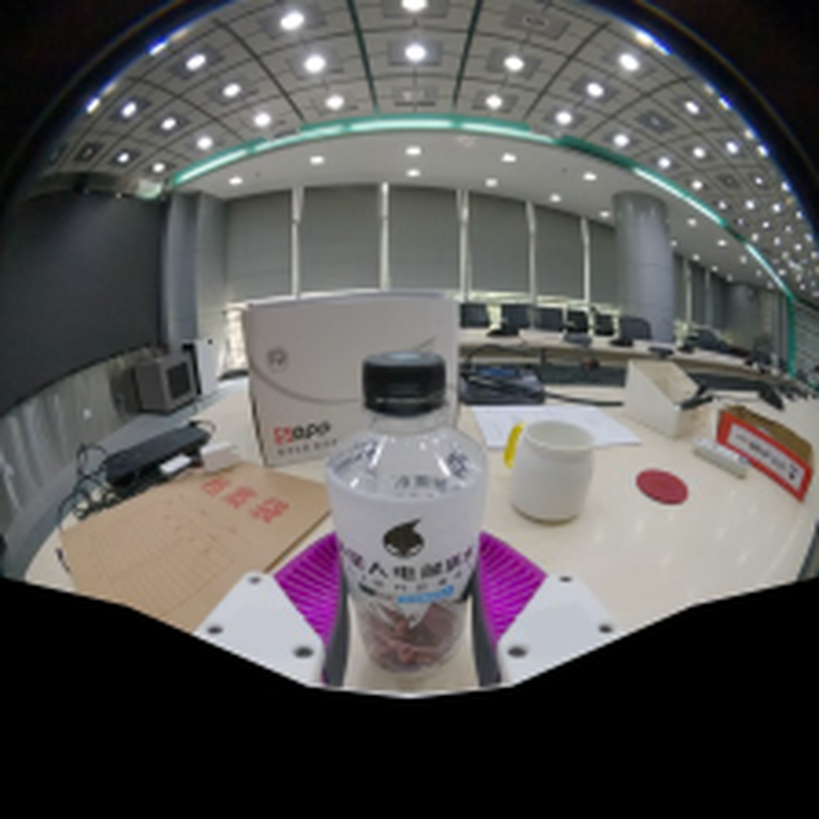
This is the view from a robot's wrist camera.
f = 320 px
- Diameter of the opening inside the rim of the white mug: 3 inches
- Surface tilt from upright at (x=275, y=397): 1 deg
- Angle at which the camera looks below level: 19 deg
